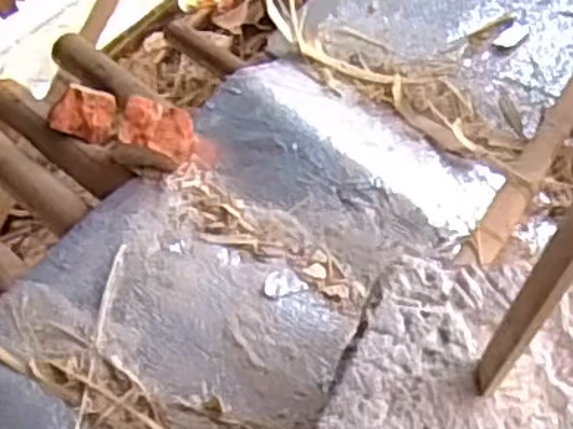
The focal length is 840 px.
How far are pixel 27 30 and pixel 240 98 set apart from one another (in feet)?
6.94

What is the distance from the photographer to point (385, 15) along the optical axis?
86.4cm

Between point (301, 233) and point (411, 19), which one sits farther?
point (411, 19)

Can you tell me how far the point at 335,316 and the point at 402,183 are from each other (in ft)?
0.46

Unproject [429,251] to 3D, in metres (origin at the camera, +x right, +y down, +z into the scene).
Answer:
(0.116, 0.030, 0.674)

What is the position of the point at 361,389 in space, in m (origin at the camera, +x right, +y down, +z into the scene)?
(0.046, 0.106, 0.511)

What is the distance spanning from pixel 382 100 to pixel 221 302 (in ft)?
0.85

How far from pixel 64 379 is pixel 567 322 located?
37.6cm

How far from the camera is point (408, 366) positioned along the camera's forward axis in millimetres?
515

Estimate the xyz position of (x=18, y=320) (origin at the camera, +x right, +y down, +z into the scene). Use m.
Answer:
(-0.215, 0.085, 0.692)

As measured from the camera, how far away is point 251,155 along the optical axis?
29.78 inches

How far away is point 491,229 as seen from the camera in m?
0.67

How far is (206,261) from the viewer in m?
0.70

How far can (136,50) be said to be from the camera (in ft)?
4.81

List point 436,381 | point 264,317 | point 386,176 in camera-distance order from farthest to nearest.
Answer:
point 386,176, point 264,317, point 436,381

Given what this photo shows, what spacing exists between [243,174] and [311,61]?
6.20 inches

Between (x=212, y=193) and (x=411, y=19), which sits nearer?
(x=212, y=193)

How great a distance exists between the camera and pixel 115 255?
71.5cm

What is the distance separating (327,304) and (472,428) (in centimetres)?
19.2

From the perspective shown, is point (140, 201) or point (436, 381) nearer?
point (436, 381)

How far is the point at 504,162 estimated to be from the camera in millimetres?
716

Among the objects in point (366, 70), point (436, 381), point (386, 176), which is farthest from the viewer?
point (366, 70)

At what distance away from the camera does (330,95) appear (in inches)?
31.51
